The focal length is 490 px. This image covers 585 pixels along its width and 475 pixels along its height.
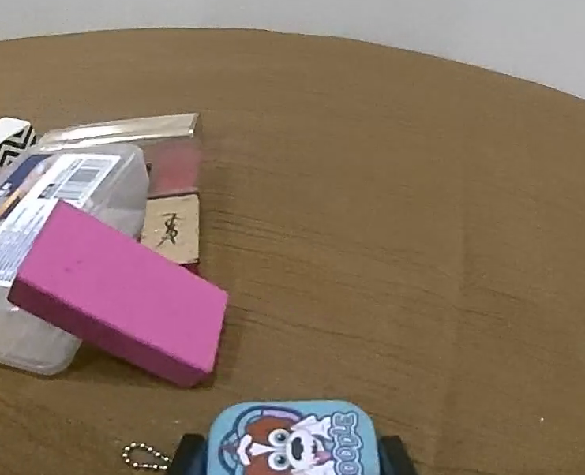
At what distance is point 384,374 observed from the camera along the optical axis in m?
0.138

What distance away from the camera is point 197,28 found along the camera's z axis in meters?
0.410

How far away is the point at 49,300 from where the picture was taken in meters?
0.112

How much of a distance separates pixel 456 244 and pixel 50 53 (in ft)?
1.308

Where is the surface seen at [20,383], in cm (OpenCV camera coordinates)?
(-8.7, 4.4, 13.3)

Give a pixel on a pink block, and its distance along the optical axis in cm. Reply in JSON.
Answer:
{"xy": [121, 291], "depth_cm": 12.5}

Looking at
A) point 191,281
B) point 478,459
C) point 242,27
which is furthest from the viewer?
point 242,27

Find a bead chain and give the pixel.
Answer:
(145, 457)

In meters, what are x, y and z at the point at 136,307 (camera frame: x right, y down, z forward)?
(-0.042, 0.018, 0.125)

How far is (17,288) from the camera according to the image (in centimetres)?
11.0

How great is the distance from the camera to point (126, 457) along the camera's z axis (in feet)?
0.382

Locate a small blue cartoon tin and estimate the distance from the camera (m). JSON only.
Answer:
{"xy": [295, 469], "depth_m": 0.094}

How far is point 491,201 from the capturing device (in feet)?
0.682

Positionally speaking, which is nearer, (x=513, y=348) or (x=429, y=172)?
(x=513, y=348)

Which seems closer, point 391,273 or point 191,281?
point 191,281

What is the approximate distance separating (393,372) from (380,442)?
3.6 cm

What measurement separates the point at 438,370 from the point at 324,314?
41 mm

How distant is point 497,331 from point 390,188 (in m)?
0.084

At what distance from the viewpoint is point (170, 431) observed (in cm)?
12.3

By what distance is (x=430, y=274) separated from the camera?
17.1cm
